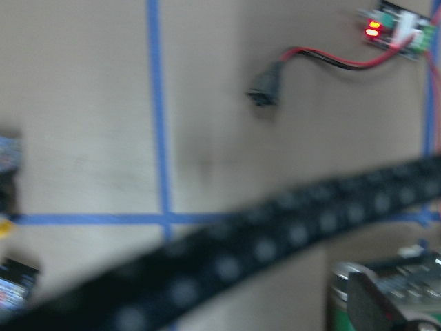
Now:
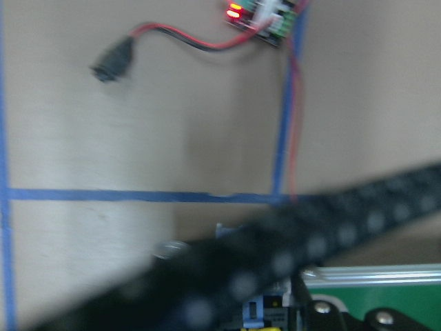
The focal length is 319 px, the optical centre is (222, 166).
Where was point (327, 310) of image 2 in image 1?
on the gripper
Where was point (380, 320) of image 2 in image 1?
on the gripper
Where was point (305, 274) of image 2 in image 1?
out of view
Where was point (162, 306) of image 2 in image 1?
on the gripper
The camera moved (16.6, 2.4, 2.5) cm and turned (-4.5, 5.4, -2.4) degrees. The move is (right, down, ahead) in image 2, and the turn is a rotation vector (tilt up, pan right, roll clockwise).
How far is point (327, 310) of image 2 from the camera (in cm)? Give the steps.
Match in image 1: it moves with the camera, so can't triangulate
Depth by eye: about 10.9 cm
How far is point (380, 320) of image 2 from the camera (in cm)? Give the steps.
Match in image 1: it moves with the camera, so can't triangulate
Depth by eye: about 10.2 cm
